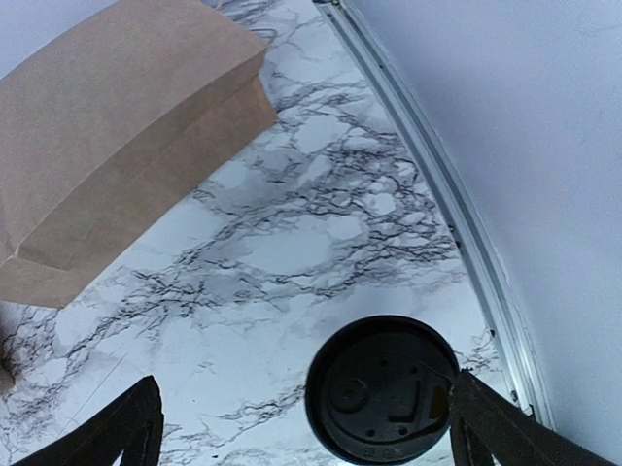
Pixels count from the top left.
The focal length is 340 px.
> How far to the left or right of where the gripper is pointing is the black lid? No need to be exact.
right by 4 cm
> Relative to the gripper, how far over to the left or right is the brown paper bag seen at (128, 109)? No need to be exact.
left by 13 cm
> What's the distance to the black lid from the camera position? No need to be exact.
~15 cm
> Camera-to-brown paper bag range? No need to be exact.
~21 cm
